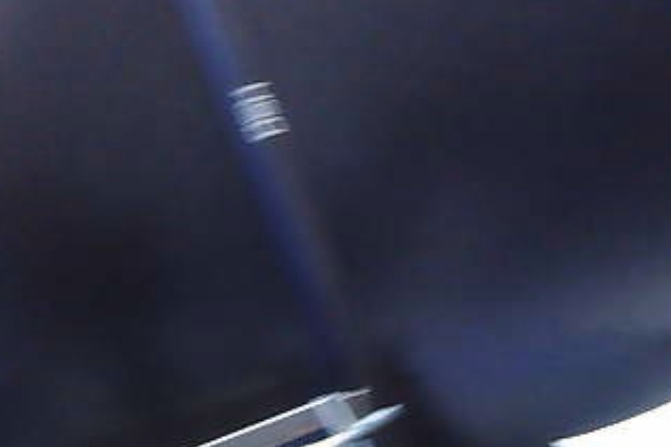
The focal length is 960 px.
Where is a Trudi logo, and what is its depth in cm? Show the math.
Pixel: (259, 117)
Opposite edges: (248, 85), (267, 136)
Size in the image = √((267 - 248)² + (136 - 85)²) = 54 px
Actual size ≈ 2.7 cm
Distance = focal length · actual size / size in the image = 960 · 2.7 / 54 = 48.0 cm
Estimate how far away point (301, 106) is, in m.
0.48
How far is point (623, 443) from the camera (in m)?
0.40
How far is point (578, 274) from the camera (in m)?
0.48
